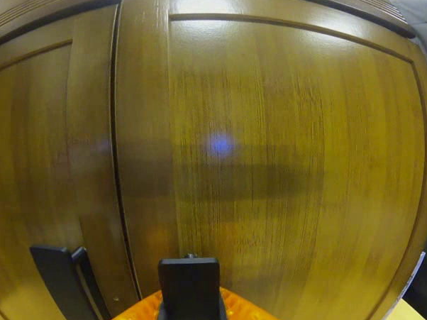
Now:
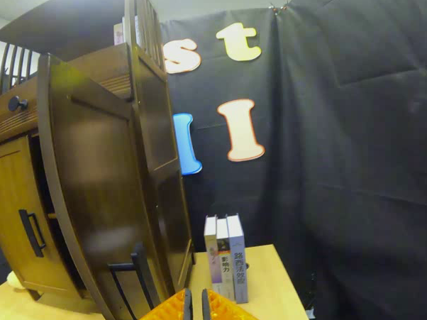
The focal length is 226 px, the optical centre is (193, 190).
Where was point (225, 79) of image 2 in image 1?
hidden
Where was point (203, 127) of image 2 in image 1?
hidden
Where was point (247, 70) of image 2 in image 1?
hidden
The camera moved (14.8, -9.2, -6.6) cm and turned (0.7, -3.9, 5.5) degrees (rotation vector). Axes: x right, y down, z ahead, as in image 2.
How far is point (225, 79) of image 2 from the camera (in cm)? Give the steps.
Match in image 1: hidden, so can't triangulate
Depth by eye ≈ 100.3 cm
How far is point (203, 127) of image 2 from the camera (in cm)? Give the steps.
Match in image 1: hidden, so can't triangulate
Depth by eye ≈ 103.7 cm
